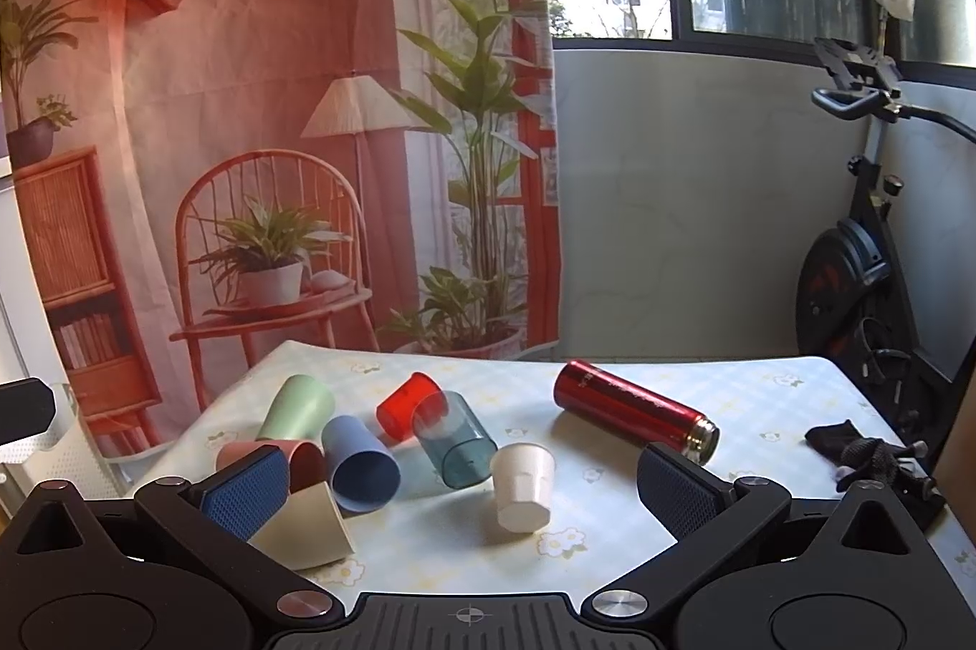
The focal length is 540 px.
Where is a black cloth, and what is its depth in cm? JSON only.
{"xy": [861, 449], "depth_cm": 44.6}
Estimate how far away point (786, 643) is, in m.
0.04
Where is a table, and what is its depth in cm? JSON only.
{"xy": [775, 409], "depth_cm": 58.7}
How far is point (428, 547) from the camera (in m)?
0.46
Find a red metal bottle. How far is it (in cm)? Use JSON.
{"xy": [633, 413], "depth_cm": 54.8}
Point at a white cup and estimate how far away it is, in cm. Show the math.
Position in the image: (524, 486)
Endpoints: (494, 489), (552, 489)
Size in pixels = 552 - 494 = 58 px
Real size ≈ 5.3 cm
Distance from the camera = focal length × real size / size in pixels = 540 × 5.3 / 58 = 49.3 cm
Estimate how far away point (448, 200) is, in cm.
118.6
